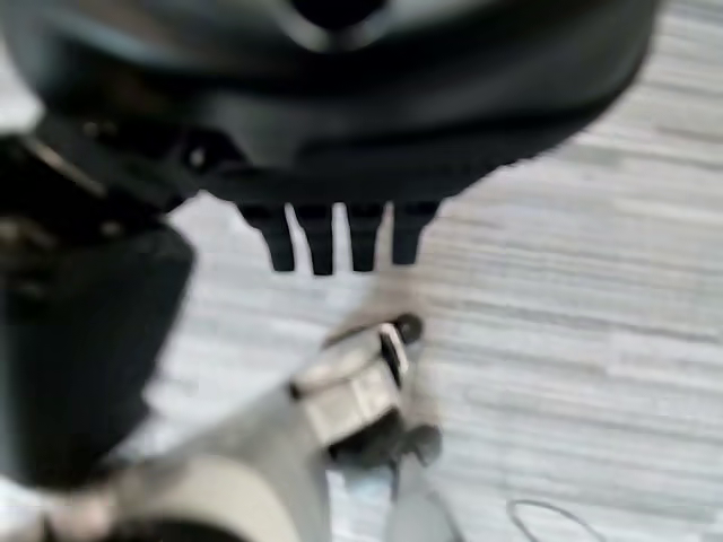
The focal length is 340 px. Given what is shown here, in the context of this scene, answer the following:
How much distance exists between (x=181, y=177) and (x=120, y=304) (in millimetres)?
64

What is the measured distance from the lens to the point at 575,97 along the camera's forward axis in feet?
0.189

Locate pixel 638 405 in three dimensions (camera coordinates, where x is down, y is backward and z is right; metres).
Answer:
(0.233, -0.647, 0.535)

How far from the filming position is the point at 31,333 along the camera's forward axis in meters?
0.099

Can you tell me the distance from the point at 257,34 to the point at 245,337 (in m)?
0.734

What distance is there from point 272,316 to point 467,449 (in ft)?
1.561

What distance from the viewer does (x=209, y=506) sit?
0.547ft

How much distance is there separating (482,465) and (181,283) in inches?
28.85

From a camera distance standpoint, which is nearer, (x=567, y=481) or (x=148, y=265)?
(x=148, y=265)

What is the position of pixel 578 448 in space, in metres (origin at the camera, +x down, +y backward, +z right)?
(0.322, -0.663, 0.429)

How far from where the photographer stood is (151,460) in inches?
6.92

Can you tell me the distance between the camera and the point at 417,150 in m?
0.065

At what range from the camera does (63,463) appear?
0.143 meters

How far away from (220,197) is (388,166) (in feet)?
0.125

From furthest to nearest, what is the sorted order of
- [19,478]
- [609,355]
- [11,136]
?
[609,355] → [19,478] → [11,136]

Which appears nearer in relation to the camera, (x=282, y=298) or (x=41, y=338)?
(x=41, y=338)

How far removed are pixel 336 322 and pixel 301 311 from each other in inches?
3.00

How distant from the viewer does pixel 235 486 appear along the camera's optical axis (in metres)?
0.183

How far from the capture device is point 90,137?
0.076 m

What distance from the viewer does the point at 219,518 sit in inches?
6.53

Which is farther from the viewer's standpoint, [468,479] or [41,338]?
[468,479]

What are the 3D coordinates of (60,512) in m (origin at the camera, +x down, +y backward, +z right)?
(0.098, -0.143, -0.128)

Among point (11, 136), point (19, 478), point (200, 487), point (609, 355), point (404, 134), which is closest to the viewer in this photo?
point (404, 134)
